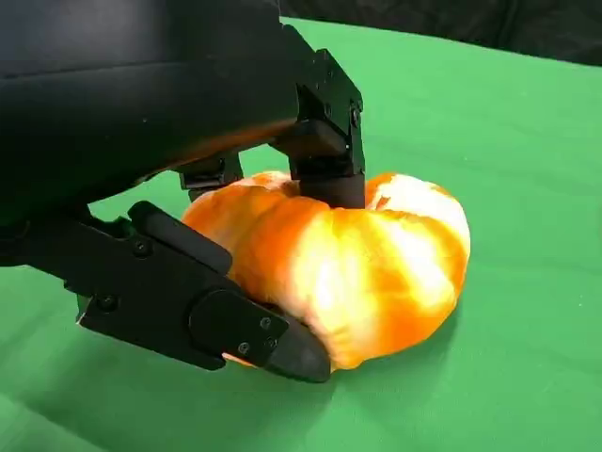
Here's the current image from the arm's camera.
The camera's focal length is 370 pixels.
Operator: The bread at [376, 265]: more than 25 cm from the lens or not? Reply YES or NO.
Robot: NO
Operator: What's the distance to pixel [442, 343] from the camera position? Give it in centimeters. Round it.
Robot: It's 15 cm away.
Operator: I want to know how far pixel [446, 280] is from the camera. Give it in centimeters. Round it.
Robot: About 13 cm.
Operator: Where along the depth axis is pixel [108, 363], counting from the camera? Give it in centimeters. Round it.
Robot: That's 14 cm.
